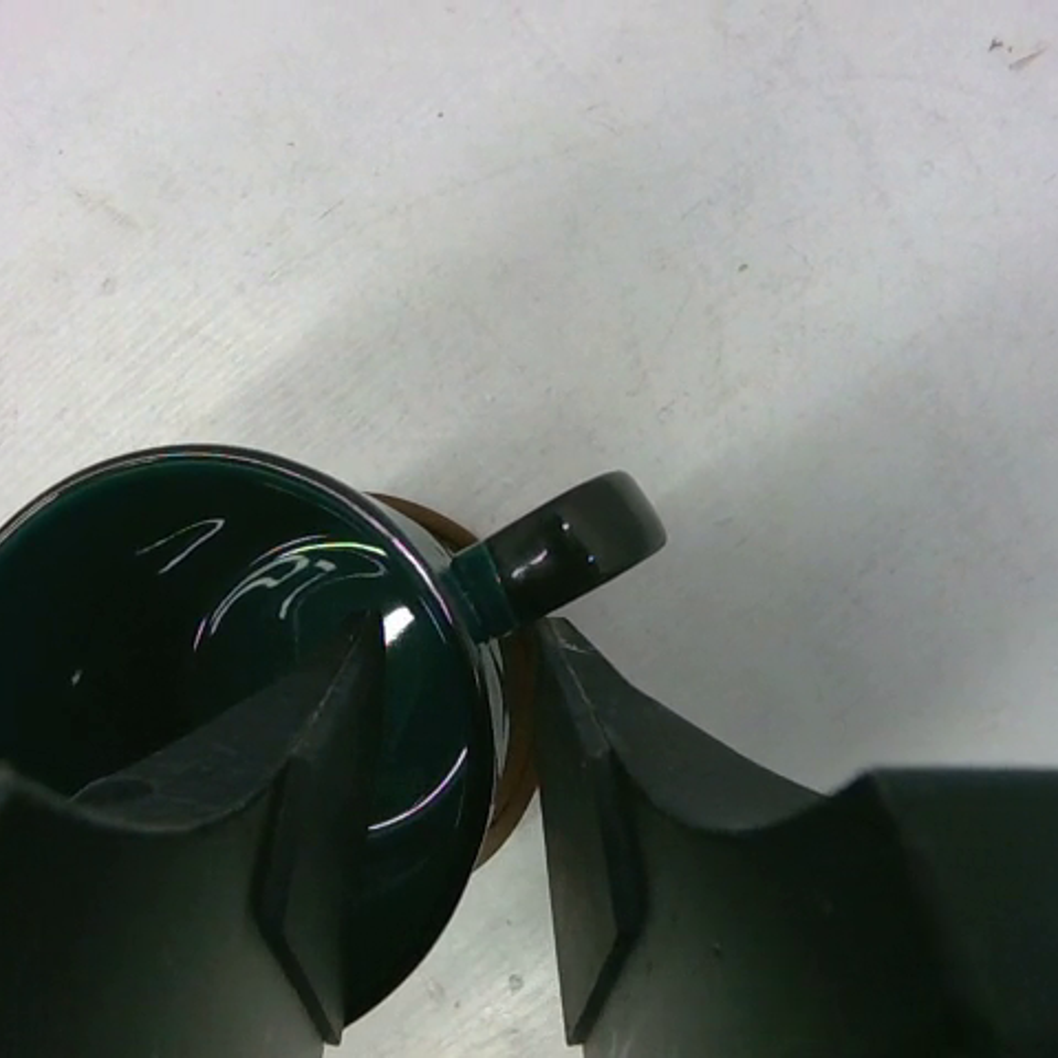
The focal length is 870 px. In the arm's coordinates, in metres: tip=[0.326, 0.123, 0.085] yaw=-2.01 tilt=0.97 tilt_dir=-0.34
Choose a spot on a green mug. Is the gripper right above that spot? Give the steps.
Green mug: at (170, 578)
Going straight down, the gripper lands at: (454, 635)
Offset right in the picture ≈ -0.061 m
Offset up in the picture ≈ 0.011 m
Picture right, in the arm's axes = (cos(yaw), sin(yaw)) = (cos(-2.01), sin(-2.01)) = (-0.425, -0.905)
Picture up, in the arm's axes = (-sin(yaw), cos(yaw)) = (0.905, -0.425)
Move = offset right × picture right + offset up × picture up = -0.061 × (-0.425, -0.905) + 0.011 × (0.905, -0.425) = (0.036, 0.051) m
Goal = tip + move = (0.326, 0.123) + (0.036, 0.051) = (0.362, 0.174) m
Distance to move = √(0.036² + 0.051²) = 0.062 m
Lined up (within 0.02 m)? 0.062 ≥ 0.02, so no
